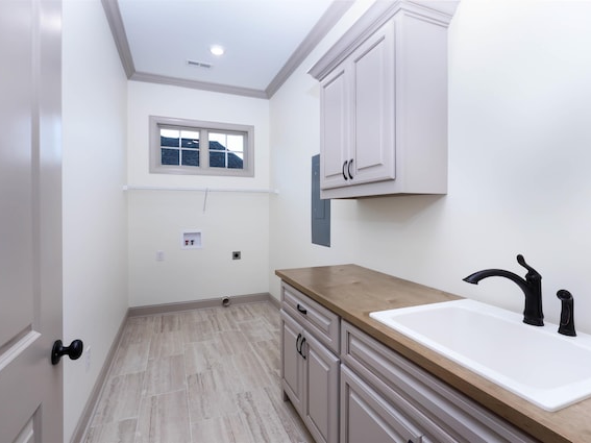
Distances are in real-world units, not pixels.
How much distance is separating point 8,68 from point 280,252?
325 cm

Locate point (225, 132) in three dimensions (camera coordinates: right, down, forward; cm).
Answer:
(-94, -120, 411)

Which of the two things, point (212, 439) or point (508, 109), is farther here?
point (212, 439)

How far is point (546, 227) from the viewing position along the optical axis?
1103mm

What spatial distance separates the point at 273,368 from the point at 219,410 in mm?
591

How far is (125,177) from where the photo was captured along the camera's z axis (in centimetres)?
348

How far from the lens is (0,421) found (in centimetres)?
54

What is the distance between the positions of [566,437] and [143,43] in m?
3.75

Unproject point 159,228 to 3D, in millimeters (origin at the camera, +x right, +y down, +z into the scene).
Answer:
(-1661, 90, 3746)

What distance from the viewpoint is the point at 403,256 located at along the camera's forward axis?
178 cm

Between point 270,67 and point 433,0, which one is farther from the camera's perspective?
point 270,67

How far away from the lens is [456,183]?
1.47 metres

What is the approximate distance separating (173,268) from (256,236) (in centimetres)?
113

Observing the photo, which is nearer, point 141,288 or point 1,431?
point 1,431

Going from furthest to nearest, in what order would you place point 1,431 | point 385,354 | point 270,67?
point 270,67
point 385,354
point 1,431

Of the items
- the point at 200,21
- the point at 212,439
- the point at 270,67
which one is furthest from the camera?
the point at 270,67

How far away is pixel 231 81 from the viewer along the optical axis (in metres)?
3.78

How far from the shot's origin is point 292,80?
3.38m

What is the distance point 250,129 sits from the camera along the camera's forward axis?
412 centimetres

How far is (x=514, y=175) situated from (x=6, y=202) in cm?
157

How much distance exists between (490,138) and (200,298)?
11.9ft

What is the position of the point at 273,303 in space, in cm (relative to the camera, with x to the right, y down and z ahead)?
(-29, 109, 401)

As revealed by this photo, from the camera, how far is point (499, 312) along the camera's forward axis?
1196mm
